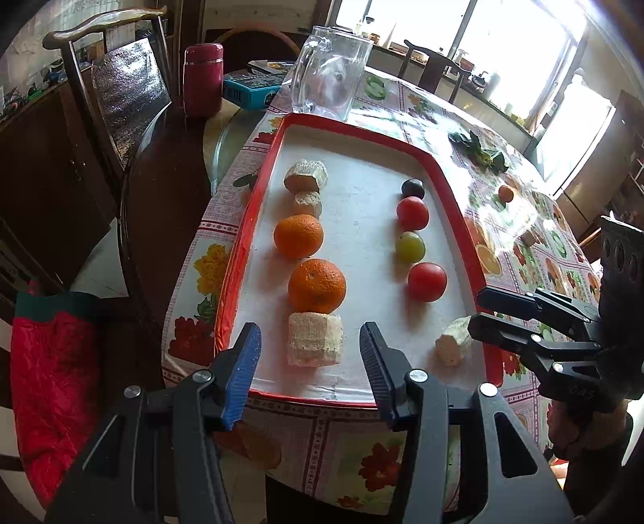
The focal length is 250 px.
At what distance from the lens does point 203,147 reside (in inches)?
11.60

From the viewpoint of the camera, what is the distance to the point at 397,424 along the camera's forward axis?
6.2 centimetres

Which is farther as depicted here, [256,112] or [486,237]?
[256,112]

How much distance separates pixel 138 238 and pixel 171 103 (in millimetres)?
371

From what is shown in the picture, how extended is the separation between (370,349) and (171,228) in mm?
209

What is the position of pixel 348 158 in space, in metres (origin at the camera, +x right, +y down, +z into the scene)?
(0.047, -0.129, 0.279)

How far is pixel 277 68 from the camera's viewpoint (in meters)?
0.44

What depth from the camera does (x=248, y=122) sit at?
0.997 feet

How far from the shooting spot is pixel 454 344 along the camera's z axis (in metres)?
0.15

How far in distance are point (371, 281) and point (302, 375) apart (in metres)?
0.09

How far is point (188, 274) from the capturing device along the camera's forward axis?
0.17m

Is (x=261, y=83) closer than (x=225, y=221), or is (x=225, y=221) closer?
(x=225, y=221)

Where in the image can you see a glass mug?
(330,73)

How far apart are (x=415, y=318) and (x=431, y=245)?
8.9 cm

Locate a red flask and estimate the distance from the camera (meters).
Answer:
[202,79], 0.285 meters

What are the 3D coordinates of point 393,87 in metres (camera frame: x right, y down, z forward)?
(0.186, -0.392, 0.424)

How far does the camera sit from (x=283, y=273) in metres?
0.18

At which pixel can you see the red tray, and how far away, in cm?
(238, 258), 14.8 cm

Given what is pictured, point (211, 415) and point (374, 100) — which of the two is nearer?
point (211, 415)

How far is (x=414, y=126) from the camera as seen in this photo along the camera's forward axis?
402mm
